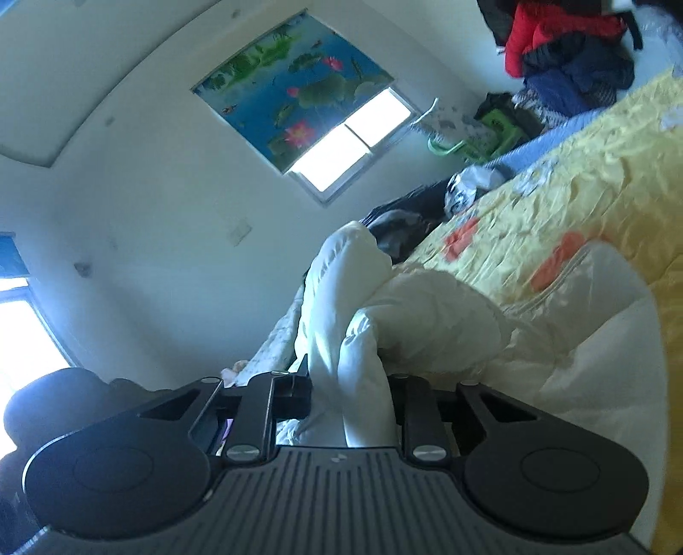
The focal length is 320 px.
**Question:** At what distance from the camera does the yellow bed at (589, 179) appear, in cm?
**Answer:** Approximately 28.5cm.

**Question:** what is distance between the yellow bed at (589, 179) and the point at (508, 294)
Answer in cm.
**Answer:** It comes to 19.5cm.

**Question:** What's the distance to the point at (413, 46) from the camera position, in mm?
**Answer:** Roughly 2104mm from the viewpoint.

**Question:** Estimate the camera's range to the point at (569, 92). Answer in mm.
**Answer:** About 807mm from the camera.

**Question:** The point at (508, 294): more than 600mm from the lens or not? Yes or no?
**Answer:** No.

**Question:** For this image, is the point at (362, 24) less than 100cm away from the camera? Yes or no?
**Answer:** No.

